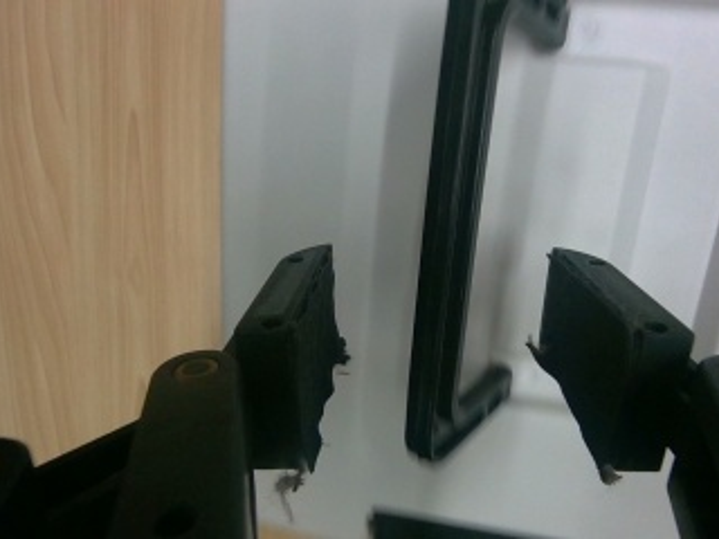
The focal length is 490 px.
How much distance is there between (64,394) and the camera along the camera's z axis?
1.195 feet

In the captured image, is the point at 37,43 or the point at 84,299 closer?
the point at 37,43

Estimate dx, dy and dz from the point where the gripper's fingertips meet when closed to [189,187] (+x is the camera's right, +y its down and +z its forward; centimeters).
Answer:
(-12.0, -5.7, 19.2)

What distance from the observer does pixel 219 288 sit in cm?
31.6

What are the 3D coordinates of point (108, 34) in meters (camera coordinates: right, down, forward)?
(-0.145, -0.137, 0.294)

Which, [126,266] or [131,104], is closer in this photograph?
[131,104]

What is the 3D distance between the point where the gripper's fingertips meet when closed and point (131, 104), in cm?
26.5

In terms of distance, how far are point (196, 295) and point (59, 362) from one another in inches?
4.87

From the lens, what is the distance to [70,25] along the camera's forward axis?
0.978ft

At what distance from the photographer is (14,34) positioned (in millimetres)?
308

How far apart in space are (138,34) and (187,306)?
16.4cm

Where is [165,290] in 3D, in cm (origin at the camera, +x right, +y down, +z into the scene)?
(-12.5, 1.4, 32.5)

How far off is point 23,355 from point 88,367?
5.2cm

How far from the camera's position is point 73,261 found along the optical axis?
336 mm

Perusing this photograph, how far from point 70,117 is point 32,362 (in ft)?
0.581

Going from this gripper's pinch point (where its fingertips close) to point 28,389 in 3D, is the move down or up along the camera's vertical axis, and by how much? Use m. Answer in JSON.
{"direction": "down", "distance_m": 0.080}

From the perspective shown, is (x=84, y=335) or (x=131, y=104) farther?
(x=84, y=335)

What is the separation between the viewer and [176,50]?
0.287m

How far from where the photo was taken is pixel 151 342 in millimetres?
337

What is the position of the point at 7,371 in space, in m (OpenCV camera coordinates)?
(-0.254, 0.074, 0.371)

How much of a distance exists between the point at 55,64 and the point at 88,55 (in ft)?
0.079

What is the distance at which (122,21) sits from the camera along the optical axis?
0.290 m

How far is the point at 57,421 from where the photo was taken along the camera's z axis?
37.2cm

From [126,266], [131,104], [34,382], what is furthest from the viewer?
[34,382]

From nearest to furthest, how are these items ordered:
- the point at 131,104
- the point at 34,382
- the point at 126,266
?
the point at 131,104 < the point at 126,266 < the point at 34,382

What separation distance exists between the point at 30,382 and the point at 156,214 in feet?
0.557
